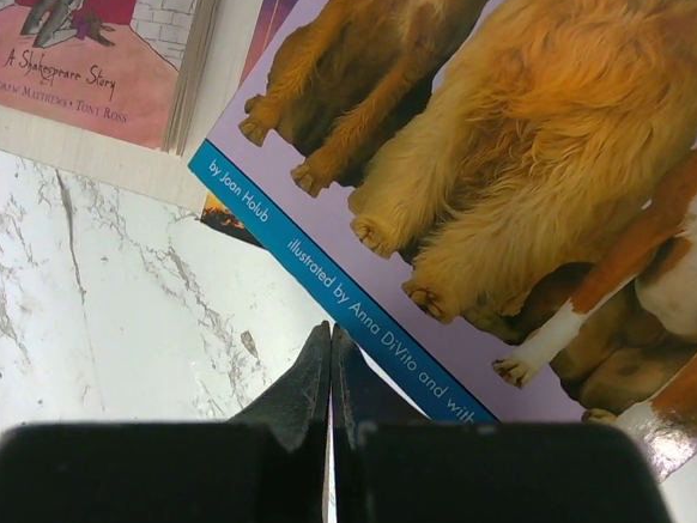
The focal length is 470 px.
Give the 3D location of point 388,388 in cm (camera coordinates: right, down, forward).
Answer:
(0.8, 2.6, 9.5)

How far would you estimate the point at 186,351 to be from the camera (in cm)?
26.7

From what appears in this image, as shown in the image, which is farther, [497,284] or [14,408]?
[14,408]

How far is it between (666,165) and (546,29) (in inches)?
1.64

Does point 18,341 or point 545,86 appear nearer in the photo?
point 545,86

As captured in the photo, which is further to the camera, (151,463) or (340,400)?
(340,400)

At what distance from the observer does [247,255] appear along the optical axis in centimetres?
25.4

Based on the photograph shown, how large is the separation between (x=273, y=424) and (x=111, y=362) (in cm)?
24.9

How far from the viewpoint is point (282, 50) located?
5.54 inches

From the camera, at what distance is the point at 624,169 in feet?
0.34

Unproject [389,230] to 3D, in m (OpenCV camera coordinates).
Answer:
(0.011, -0.008, 0.124)

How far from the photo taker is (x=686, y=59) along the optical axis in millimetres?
101

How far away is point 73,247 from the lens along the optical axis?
0.953ft

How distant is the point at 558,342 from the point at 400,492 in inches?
3.48

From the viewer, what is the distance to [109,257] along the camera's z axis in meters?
0.28

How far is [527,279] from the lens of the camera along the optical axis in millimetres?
111

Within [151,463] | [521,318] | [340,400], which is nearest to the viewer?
[151,463]

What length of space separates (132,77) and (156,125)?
24 millimetres

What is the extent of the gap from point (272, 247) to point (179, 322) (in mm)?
156

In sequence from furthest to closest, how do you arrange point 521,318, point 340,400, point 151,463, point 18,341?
point 18,341 → point 521,318 → point 340,400 → point 151,463

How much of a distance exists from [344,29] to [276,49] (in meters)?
0.02

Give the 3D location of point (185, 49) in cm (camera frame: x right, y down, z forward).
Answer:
(-6.0, -7.8, 17.3)

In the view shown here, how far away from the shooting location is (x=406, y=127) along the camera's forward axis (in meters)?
0.12
